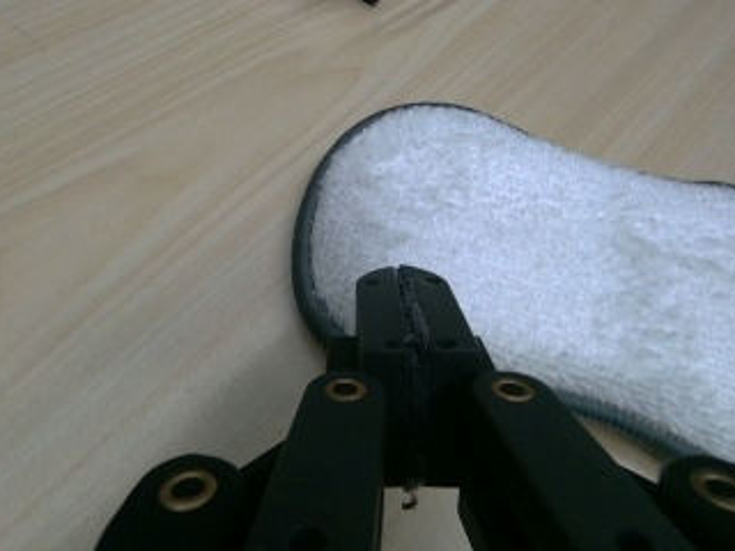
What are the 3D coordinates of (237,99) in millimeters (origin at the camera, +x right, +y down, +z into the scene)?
(-46, -62, 174)

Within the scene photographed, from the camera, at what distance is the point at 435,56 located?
19.8cm

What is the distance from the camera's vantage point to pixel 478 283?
0.418ft

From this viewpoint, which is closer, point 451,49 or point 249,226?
point 249,226

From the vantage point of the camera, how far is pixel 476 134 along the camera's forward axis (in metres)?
0.166

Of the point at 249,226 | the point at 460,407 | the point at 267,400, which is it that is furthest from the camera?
the point at 249,226

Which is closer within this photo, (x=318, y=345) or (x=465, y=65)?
(x=318, y=345)

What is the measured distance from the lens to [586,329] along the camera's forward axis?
4.80 inches

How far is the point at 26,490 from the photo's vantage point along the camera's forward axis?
109mm

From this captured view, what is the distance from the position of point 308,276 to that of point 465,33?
5.41 inches

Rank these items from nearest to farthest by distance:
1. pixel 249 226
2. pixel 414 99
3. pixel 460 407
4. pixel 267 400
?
pixel 460 407, pixel 267 400, pixel 249 226, pixel 414 99

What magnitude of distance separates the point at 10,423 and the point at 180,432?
0.040 m

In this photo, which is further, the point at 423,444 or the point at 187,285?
the point at 187,285

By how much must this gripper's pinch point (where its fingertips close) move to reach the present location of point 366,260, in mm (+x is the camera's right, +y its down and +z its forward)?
(-7, -11, 16)

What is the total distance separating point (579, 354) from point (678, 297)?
5.0 cm

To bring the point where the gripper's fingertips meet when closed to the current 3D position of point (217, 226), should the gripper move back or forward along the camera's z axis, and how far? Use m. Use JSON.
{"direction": "forward", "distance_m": 0.034}

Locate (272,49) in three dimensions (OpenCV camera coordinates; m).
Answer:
(-0.036, -0.086, 0.188)

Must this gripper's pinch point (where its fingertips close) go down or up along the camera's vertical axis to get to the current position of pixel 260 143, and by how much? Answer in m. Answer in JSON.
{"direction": "up", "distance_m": 0.052}

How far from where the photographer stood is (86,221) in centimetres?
14.3

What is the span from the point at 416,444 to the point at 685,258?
0.118m

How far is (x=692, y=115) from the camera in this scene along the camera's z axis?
201 mm

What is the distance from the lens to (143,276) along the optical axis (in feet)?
0.450

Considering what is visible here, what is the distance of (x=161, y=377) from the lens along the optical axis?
0.125 meters

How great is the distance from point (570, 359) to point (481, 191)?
57mm

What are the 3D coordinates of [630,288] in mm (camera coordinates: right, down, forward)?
(70, 3, 134)

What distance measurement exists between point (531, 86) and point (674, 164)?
0.197ft

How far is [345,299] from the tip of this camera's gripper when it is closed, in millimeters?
14
